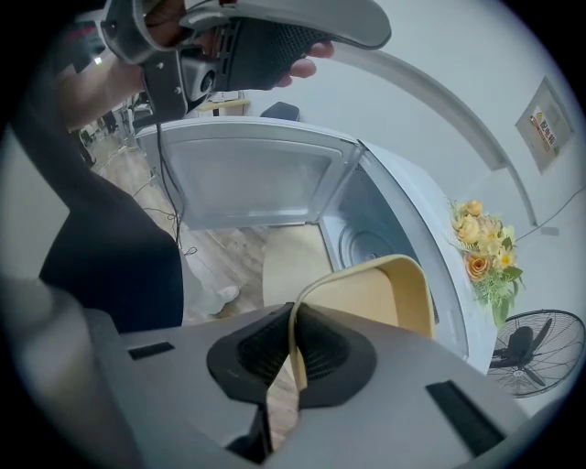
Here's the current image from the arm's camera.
1. Who's closer to the camera, the spot at pixel (x=244, y=305) or the spot at pixel (x=255, y=109)?
The spot at pixel (x=244, y=305)
2. Who's closer to the camera, the spot at pixel (x=316, y=258) or the spot at pixel (x=188, y=232)?
The spot at pixel (x=316, y=258)
3. Who's closer to the camera, the spot at pixel (x=357, y=169) or the spot at pixel (x=224, y=251)?
The spot at pixel (x=357, y=169)
4. I'd like to know the distance between the spot at pixel (x=188, y=232) and the spot at pixel (x=357, y=169).
127.0 cm
5. What is the distance between the camera and the spot at pixel (x=247, y=300)?
87.3 cm
6. What distance separates the spot at pixel (x=244, y=305) from the spot at pixel (x=316, y=258)?
76.3 cm
